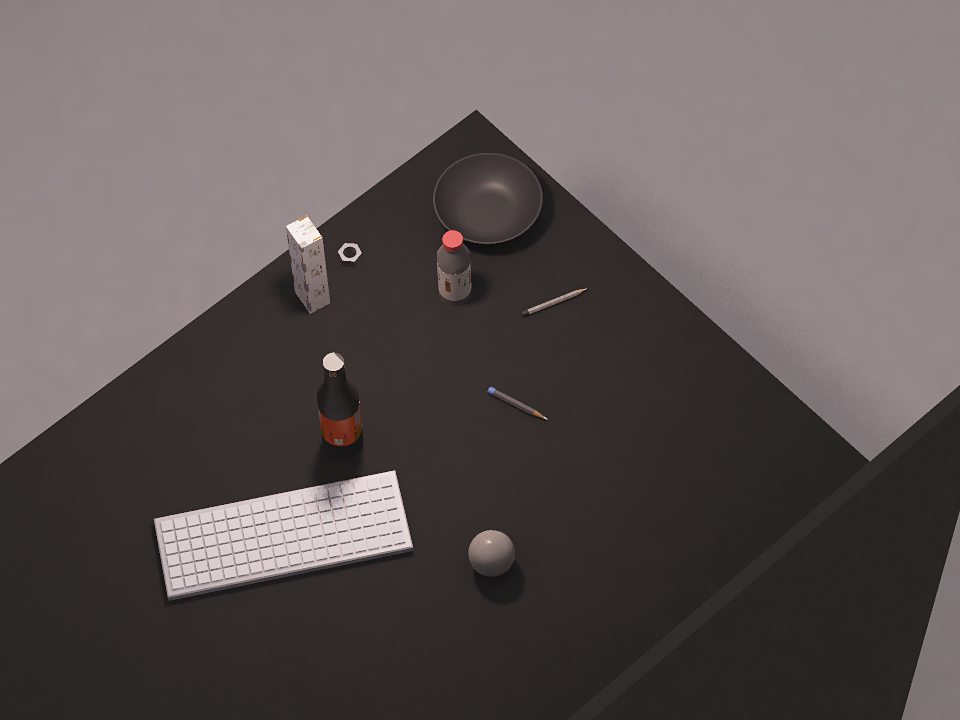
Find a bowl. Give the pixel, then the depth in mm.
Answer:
[488,198], 4370 mm

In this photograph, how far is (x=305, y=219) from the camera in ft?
13.579

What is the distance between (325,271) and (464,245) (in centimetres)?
21.2

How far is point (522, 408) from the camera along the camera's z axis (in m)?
4.173

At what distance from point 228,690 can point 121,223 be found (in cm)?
167.5

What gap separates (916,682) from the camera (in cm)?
491.0

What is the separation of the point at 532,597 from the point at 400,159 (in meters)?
1.658

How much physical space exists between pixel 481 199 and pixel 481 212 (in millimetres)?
24

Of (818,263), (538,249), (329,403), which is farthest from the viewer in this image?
(818,263)

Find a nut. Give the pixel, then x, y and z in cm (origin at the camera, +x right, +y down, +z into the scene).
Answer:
(350,249), at (-19.9, -17.0, 432.0)

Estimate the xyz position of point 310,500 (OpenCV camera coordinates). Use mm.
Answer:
(-246, 204, 4090)

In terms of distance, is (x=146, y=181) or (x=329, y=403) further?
(x=146, y=181)

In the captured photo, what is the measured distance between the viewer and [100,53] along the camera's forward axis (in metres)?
5.637

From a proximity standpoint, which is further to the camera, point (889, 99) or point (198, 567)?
point (889, 99)

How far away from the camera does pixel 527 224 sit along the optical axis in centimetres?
431.4

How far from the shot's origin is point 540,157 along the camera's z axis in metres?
5.490

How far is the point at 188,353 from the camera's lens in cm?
424.1

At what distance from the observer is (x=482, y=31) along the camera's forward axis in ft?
18.533

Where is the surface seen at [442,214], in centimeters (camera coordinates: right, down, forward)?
(-5.8, -22.4, 432.5)
